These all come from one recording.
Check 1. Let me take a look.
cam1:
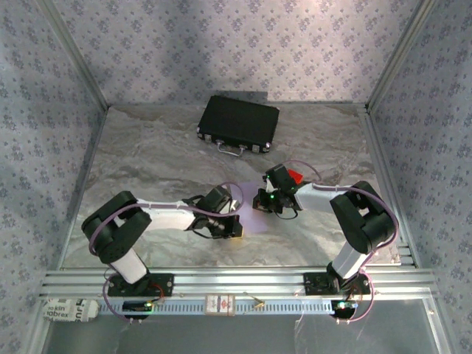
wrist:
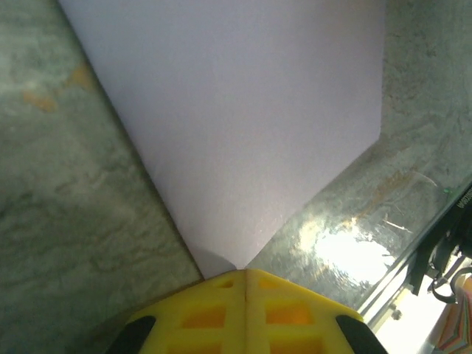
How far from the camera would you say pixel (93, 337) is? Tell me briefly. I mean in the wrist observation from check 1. Roughly 68 millimetres.
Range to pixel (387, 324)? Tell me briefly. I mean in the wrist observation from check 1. 266 millimetres or so.
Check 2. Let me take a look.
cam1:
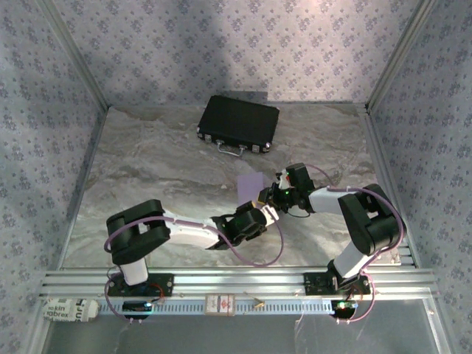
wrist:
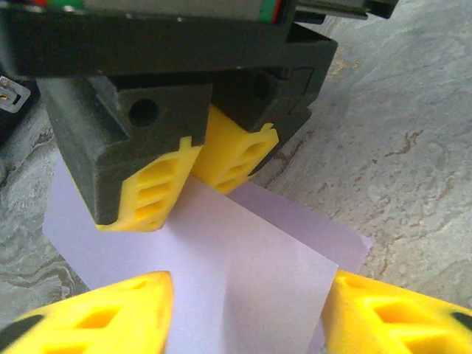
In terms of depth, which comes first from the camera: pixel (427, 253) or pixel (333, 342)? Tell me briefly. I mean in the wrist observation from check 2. pixel (333, 342)
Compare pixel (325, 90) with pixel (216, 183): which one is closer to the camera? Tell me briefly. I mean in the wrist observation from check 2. Pixel (216, 183), I think.
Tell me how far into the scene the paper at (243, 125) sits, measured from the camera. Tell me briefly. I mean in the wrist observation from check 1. Roughly 76 millimetres from the viewpoint.
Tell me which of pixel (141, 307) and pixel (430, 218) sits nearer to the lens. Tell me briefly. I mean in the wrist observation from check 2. Pixel (141, 307), by the look of it.
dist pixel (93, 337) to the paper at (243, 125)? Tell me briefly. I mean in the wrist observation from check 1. My estimate is 64 millimetres.
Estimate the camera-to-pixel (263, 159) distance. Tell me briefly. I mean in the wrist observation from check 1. Approximately 86 millimetres.
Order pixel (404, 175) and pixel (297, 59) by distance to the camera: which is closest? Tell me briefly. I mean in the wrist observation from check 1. Pixel (297, 59) is nearer.
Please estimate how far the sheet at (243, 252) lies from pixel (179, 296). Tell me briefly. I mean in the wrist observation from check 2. It comes to 32 millimetres.
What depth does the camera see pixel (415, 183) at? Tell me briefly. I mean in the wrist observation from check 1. About 187 millimetres.
